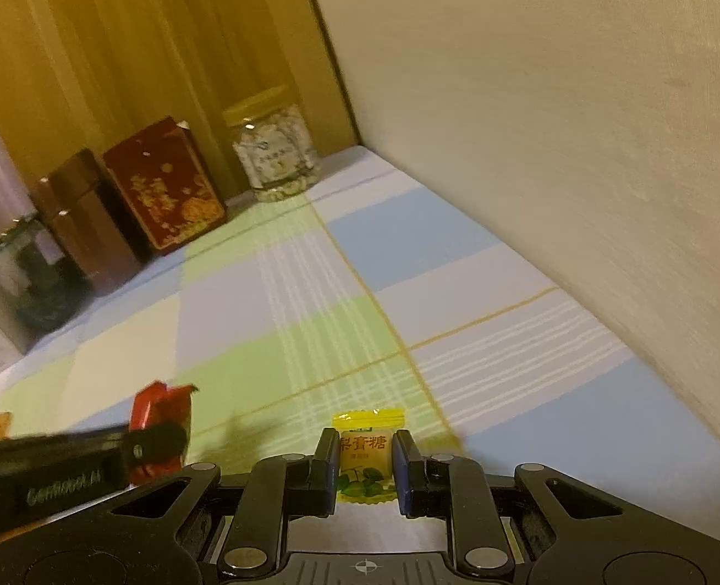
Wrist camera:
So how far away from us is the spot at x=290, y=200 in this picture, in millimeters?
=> Roughly 514 mm from the viewpoint.
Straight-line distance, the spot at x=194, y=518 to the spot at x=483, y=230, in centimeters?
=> I get 32.0 cm.
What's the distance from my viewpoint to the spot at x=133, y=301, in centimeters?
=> The depth is 45.0 cm.
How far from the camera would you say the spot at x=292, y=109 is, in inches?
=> Its depth is about 19.2 in.
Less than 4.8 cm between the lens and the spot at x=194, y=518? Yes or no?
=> no
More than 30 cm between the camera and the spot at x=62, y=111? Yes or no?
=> yes
